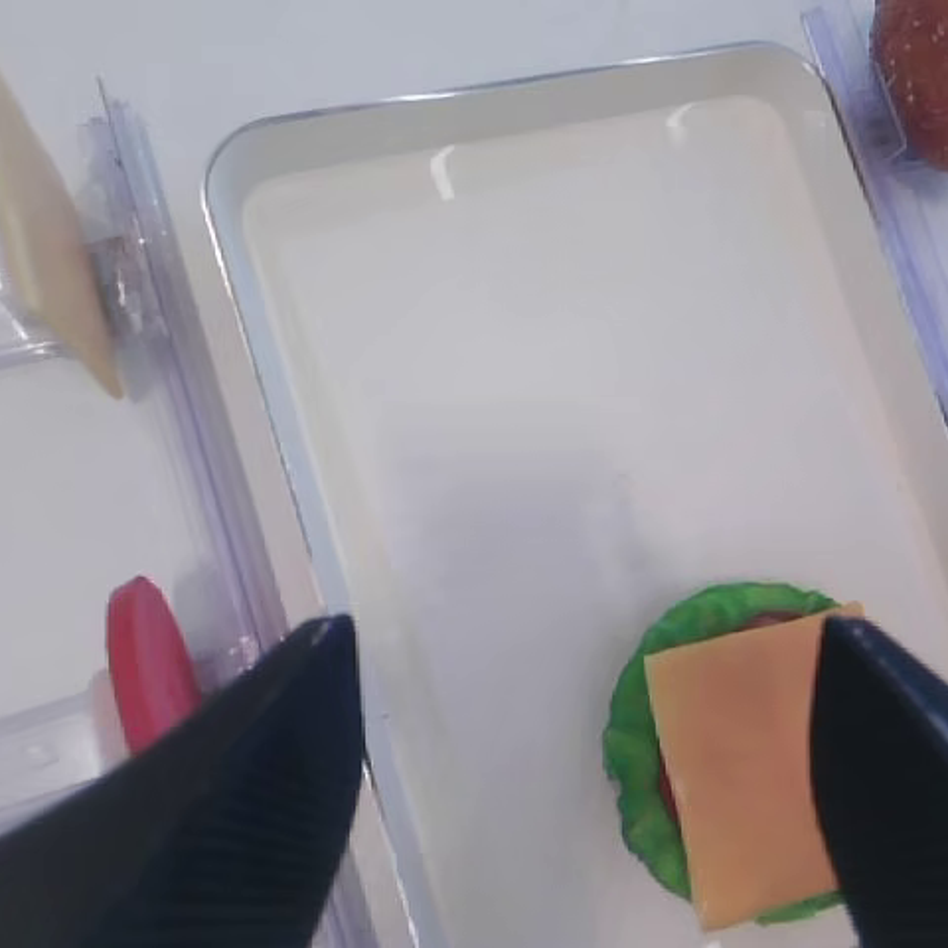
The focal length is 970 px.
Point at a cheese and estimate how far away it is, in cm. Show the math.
Position in the image: (731, 696)
Edges: (750, 631), (807, 898)
Size in the image = sqrt((807 - 750)^2 + (898 - 631)^2) = 273 px
True size ≈ 8.5 cm
Depth = focal length * true size / size in the image = 970 * 8.5 / 273 = 30.2 cm
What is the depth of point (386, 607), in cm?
35.1
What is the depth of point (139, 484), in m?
0.340
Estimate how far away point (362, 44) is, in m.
0.387
